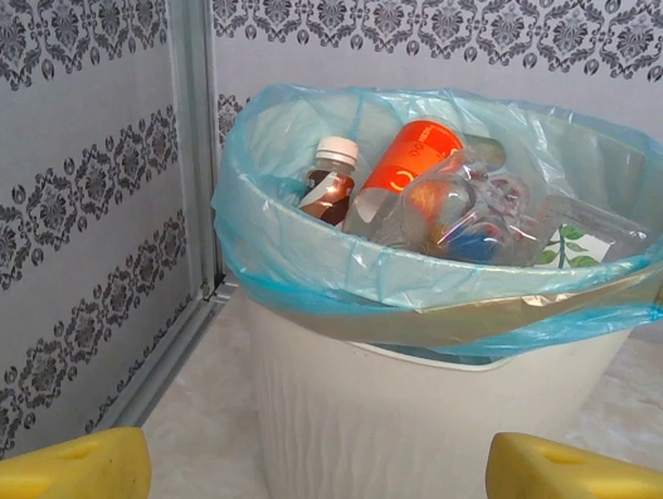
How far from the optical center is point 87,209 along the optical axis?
1.472ft

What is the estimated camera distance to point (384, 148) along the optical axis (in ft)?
1.36

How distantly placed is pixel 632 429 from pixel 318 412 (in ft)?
1.33

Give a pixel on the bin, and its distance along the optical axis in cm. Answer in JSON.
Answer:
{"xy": [424, 446], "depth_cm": 25.8}

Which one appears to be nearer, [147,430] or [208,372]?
[147,430]

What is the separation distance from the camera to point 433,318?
20.1 centimetres

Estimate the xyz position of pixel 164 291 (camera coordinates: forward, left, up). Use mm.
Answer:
(630, 216, -55)

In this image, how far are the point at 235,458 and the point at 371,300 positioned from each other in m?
0.31

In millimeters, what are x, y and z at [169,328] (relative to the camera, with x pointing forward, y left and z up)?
(654, 218, -106)

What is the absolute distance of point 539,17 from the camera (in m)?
0.50

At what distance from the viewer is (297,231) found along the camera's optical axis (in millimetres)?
217

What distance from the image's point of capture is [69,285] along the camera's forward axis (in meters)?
0.44

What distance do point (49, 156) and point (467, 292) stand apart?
1.159ft

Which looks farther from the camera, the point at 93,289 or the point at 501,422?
the point at 93,289

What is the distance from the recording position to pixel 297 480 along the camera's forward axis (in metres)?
0.33

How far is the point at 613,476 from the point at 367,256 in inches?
5.37

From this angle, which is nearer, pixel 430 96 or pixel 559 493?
pixel 559 493

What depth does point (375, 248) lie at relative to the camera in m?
0.20
